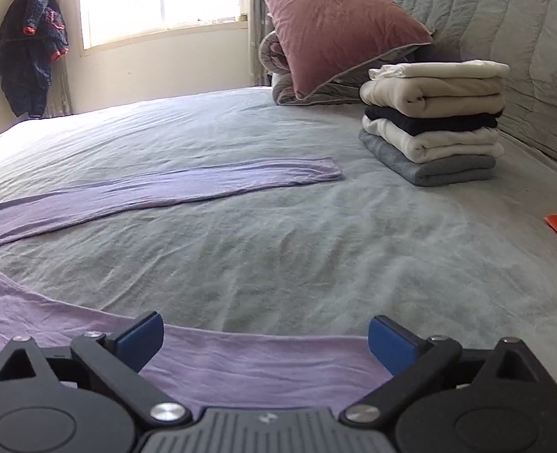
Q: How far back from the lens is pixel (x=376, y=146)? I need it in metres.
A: About 0.521 m.
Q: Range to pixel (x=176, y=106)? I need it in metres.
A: It's 1.197 m away.
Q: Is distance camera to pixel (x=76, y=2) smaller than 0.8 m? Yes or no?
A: no
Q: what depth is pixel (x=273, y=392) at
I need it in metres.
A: 0.165 m from the camera.
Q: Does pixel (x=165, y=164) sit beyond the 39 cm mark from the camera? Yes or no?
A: yes
